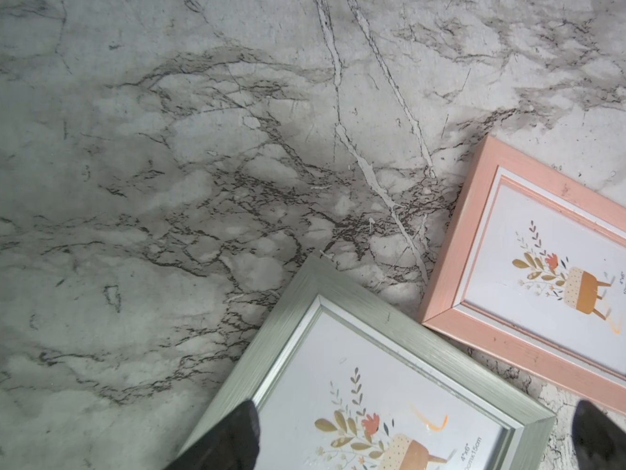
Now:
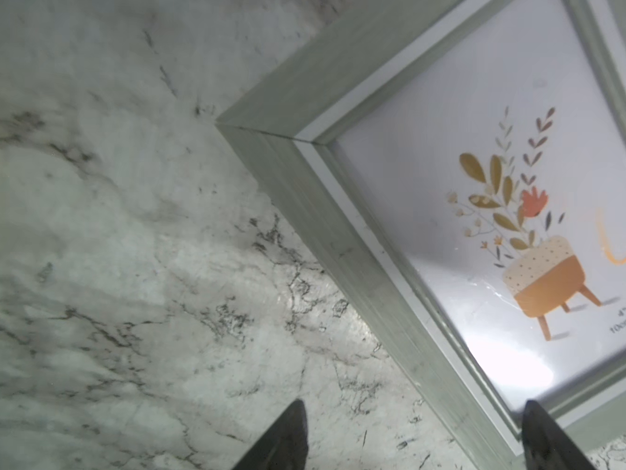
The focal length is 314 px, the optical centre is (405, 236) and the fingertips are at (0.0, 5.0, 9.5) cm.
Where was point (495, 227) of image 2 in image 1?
[355, 453]
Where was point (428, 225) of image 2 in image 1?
out of view
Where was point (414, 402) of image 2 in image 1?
out of view
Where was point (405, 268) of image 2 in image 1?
out of view
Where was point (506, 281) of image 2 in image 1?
out of view
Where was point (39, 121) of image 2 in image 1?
out of view
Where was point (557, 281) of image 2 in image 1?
[412, 463]
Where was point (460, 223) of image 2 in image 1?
[332, 464]
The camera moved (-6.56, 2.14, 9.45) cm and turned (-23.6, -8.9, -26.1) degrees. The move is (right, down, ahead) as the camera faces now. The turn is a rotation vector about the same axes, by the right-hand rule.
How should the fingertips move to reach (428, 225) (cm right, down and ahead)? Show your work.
Match in image 1: out of view, so can't triangulate
Depth ≈ 13.3 cm
Right of the camera = (x - centre x) × depth / focal length = (428 - 405) × 13.3 / 314 = 1.0 cm
Down from the camera = (y - centre y) × depth / focal length = (225 - 236) × 13.3 / 314 = -0.5 cm
From the fingertips = (right, down, depth) - fingertips = (1.0, -0.5, 13.3) - (0.0, 5.0, 9.5) = (1.0, -5.5, 3.8) cm
Is that point where the fingertips would close? no
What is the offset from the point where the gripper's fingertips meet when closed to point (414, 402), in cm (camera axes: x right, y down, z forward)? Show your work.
Match in image 1: out of view, so can't triangulate
Depth ≈ 16.0 cm
Right of the camera ≈ 0.5 cm
Down from the camera ≈ 7.9 cm
From the fingertips = (right, down, depth) - fingertips = (0.5, 7.9, 16.0) - (0.0, 5.0, 9.5) = (0.5, 2.9, 6.5) cm
Is that point where the fingertips would close? no
